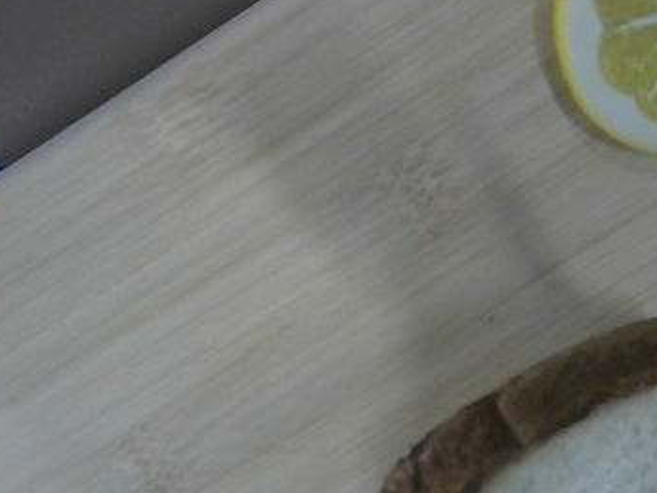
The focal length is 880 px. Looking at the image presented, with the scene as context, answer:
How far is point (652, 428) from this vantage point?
0.156 m

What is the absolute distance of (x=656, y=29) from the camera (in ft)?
0.532

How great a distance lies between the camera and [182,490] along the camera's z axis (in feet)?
0.599

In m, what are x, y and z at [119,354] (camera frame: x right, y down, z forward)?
(-0.040, 0.021, 0.171)

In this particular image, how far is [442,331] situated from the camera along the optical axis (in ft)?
0.590

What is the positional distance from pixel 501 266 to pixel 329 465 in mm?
56

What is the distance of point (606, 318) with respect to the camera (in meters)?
0.185

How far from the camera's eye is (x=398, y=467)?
0.579 ft

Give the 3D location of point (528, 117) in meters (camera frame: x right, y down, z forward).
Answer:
(0.038, -0.025, 0.168)

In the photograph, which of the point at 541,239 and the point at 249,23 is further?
the point at 541,239

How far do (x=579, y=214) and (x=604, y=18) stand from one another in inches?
1.52

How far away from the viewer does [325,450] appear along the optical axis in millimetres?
185

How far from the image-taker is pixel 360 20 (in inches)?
6.21

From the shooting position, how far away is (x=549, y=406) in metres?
0.154

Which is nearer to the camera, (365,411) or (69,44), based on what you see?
(69,44)

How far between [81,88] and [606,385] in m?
0.110

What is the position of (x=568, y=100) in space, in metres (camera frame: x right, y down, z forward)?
(0.046, -0.028, 0.168)

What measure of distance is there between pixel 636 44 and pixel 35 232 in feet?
0.377

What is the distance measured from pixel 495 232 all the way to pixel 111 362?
79 millimetres

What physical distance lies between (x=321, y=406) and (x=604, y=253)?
0.066 meters
